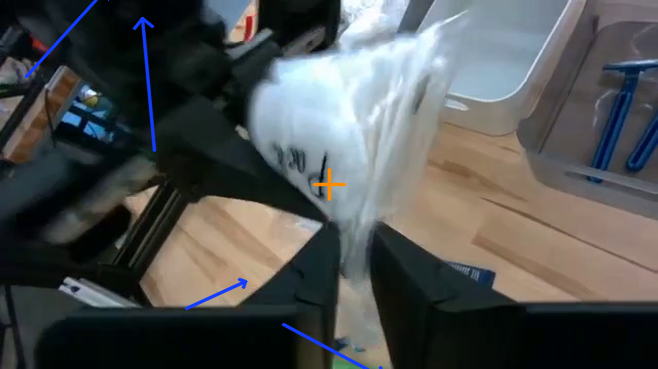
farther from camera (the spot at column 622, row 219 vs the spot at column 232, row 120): The spot at column 622, row 219.
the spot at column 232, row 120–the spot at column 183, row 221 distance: 0.438 metres.
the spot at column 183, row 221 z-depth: 0.547 metres.
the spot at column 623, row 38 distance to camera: 0.310 metres.
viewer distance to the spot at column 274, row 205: 0.153 metres.
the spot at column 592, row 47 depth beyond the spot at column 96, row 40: 0.178 metres.
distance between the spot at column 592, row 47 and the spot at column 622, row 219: 0.170 metres.
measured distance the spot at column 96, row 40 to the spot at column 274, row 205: 0.104 metres.
